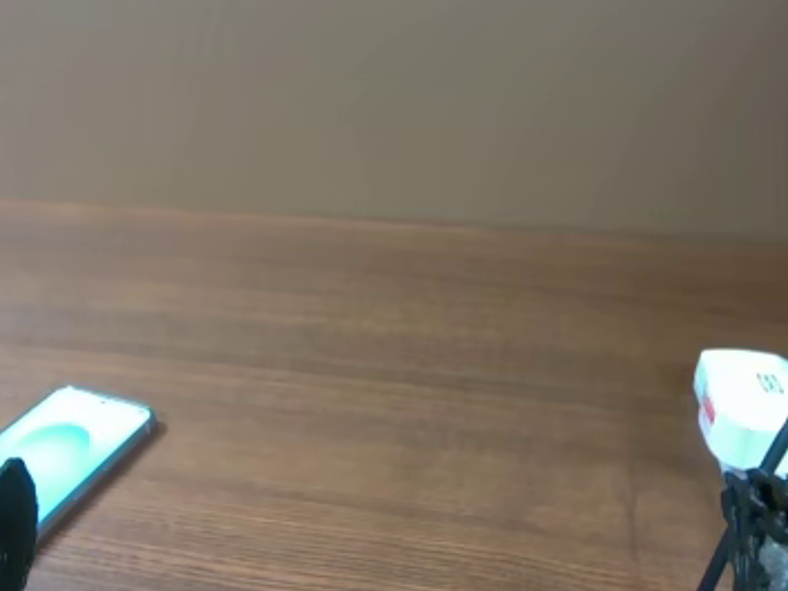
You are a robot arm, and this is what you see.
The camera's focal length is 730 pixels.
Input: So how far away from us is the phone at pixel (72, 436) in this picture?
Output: around 0.375 m
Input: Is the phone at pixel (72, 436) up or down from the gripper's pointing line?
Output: down
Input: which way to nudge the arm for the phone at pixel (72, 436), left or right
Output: left
